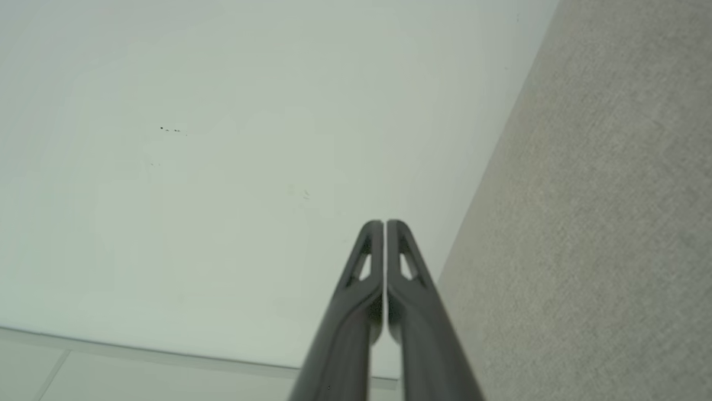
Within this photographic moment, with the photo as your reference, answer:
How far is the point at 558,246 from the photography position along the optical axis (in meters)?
0.25

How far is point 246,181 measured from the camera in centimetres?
67.0

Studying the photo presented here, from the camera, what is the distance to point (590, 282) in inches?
8.18

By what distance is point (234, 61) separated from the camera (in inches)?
23.16

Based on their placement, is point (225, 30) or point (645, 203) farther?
point (225, 30)

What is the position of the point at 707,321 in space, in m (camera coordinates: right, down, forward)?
(0.146, 0.050, 0.139)

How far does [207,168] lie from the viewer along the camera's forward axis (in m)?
0.67

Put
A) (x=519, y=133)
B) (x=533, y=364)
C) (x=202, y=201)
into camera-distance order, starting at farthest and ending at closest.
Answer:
(x=202, y=201) → (x=519, y=133) → (x=533, y=364)

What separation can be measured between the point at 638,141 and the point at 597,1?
5.36 inches

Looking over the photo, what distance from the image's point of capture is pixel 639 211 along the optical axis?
182mm

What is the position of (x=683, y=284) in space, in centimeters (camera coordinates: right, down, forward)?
(14.6, 3.7, 15.2)

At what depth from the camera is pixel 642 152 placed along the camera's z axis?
0.19 metres

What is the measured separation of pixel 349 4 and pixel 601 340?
53.3 cm

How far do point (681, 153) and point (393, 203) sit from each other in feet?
1.79

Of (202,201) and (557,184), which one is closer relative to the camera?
(557,184)

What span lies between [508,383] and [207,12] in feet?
2.00

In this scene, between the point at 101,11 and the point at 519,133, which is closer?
the point at 519,133

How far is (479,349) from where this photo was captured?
0.34 meters

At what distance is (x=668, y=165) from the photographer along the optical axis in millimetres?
170

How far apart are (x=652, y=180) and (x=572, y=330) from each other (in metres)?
0.10

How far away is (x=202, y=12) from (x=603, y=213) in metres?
0.59

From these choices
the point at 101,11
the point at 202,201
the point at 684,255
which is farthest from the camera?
the point at 202,201

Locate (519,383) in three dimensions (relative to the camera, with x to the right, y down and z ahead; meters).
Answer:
(0.121, 0.135, 0.263)
